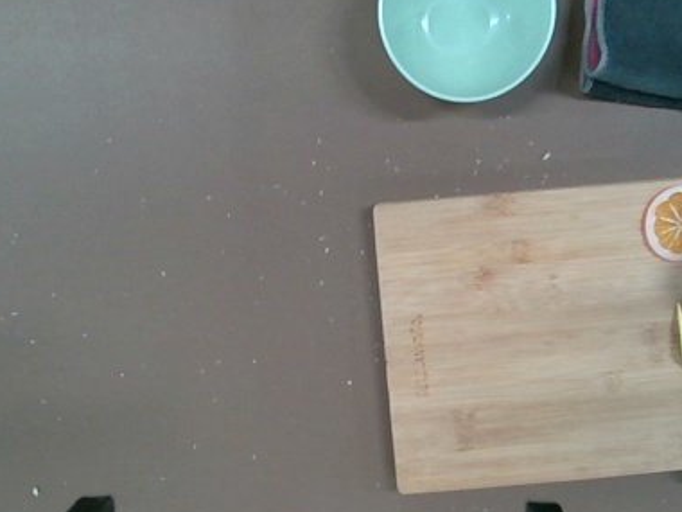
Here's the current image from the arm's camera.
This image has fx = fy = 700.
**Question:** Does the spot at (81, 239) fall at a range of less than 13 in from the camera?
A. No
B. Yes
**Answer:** A

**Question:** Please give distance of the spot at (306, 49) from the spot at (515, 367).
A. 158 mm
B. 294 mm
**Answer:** B

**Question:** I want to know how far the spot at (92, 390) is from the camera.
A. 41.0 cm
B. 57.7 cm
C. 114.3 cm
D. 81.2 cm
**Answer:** B

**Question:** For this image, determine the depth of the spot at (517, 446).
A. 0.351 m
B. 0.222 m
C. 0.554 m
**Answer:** C

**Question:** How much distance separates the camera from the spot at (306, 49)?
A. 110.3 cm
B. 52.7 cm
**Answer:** B

